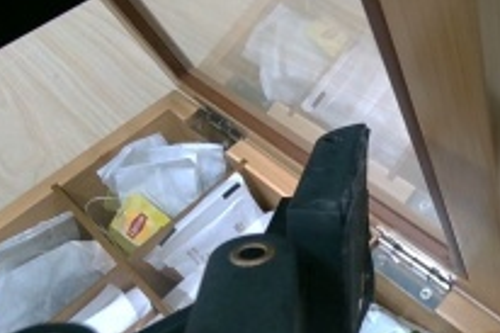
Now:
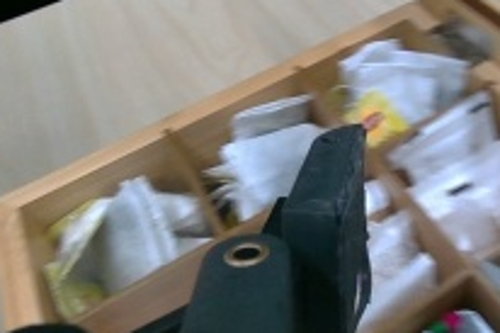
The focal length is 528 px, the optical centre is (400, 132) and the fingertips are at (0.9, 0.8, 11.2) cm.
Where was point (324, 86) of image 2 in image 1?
[84, 199]
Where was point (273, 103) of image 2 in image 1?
[28, 230]
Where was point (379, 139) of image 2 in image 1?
[142, 242]
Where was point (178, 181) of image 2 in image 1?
out of view
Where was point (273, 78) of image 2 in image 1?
[30, 202]
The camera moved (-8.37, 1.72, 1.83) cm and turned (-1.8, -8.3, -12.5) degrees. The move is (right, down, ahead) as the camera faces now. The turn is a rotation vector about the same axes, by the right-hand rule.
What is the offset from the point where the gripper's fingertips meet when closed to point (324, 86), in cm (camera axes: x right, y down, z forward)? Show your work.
Same point in image 1: (84, 199)
Lens distortion: small
Corrected for the turn = (84, 199) rotated by (1.8, 8.3, 12.5) degrees = (176, 121)
Shift in x = 176 − 324 = -148 px
Pixels from centre = 176 − 400 = -224 px
Depth = (focal length × move right − pixels from centre × move ahead) ÷ shift = (528 × (-8.37) − (-224) × 1.83) ÷ (-148) = (-4419.36 − (-409.92)) ÷ (-148) = -4009.44 ÷ (-148) = 27.1 cm
Right of the camera = (x − centre x) × depth ÷ focal length = (324 − 400) × 27.1 ÷ 528 = -3.9 cm
Down from the camera = (y − centre y) × depth ÷ focal length = (86 − 132) × 27.1 ÷ 528 = -2.4 cm
Offset = (right, down, depth) − fingertips = (-3.9, -2.4, 27.1) − (0.9, 0.8, 11.2) = (-4.8, -3.2, 15.9) cm
Between the fingers? no
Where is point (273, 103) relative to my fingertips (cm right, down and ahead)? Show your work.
Same point in image 1: (28, 230)
Lens distortion: small
Corrected for the turn = (28, 230) rotated by (1.8, 8.3, 12.5) degrees = (124, 138)
Shift in x = 124 − 273 = -149 px
Pixels from centre = 124 − 400 = -276 px
Depth = (focal length × move right − pixels from centre × move ahead) ÷ shift = (528 × (-8.37) − (-276) × 1.83) ÷ (-149) = (-4419.36 − (-505.08)) ÷ (-149) = -3914.28 ÷ (-149) = 26.3 cm
Right of the camera = (x − centre x) × depth ÷ focal length = (273 − 400) × 26.3 ÷ 528 = -6.3 cm
Down from the camera = (y − centre y) × depth ÷ focal length = (103 − 132) × 26.3 ÷ 528 = -1.4 cm
Offset = (right, down, depth) − fingertips = (-6.3, -1.4, 26.3) − (0.9, 0.8, 11.2) = (-7.2, -2.2, 15.1) cm
Between the fingers? no
